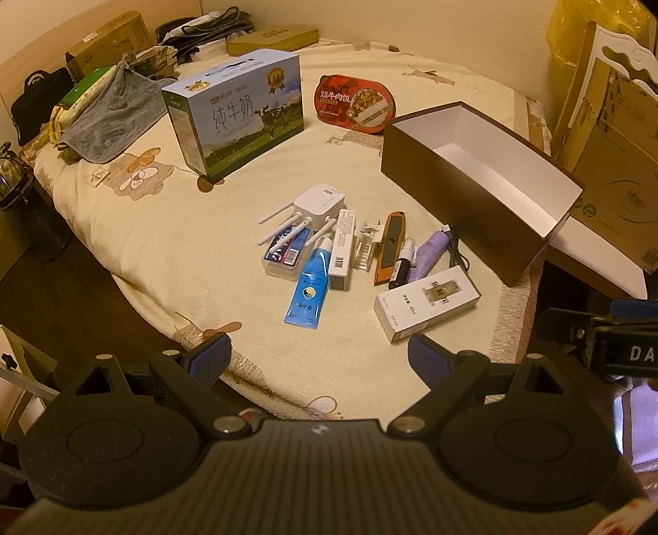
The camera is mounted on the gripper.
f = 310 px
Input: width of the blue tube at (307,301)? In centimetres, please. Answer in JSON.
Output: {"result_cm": 4.3}
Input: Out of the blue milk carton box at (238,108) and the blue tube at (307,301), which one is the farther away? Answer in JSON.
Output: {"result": "blue milk carton box"}
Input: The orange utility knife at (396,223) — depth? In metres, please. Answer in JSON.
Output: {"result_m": 0.496}
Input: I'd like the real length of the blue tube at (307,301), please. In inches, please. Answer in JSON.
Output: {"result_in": 5.5}
